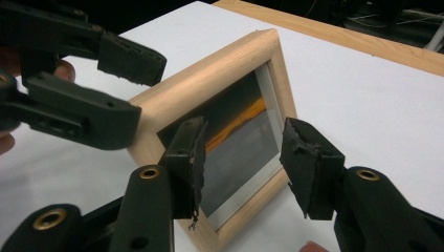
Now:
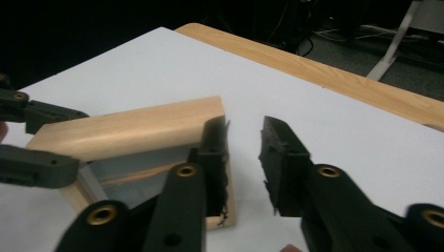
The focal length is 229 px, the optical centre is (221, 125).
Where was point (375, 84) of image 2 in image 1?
[432, 55]
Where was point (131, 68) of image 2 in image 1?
[169, 38]
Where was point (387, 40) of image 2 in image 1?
[433, 26]
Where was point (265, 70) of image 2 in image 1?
[308, 39]
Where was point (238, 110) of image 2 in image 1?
hidden
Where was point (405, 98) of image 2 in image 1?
out of view
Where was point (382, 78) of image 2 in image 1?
hidden
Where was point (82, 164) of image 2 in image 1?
moved
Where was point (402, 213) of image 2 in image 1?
out of view
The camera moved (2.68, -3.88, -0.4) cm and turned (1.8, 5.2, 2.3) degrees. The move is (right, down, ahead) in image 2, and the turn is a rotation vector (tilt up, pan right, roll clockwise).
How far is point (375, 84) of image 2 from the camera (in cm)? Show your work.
Match in image 1: (432, 55)
Lens distortion: small
Without the rotation = (432, 55) rotated by (-1.8, -5.2, -2.3) degrees = (392, 60)
Parallax in y = 60 − 84 = -24 px
Pixels from centre = 60 − 125 = -65 px
Depth = (focal length × move down − pixels from centre × move ahead) / parallax = (229 × (-3.88) − (-65) × (-0.4)) / (-24) = (-888.52 − 26) / (-24) = -914.52 / (-24) = 38.1 cm
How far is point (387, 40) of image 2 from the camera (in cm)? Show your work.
Match in image 1: (433, 26)
Lens distortion: small
Without the rotation = (433, 26) rotated by (-1.8, -5.2, -2.3) degrees = (391, 34)
Parallax in y = 34 − 40 = -6 px, too small to triangulate
Estimated depth ≈ 162.4 cm
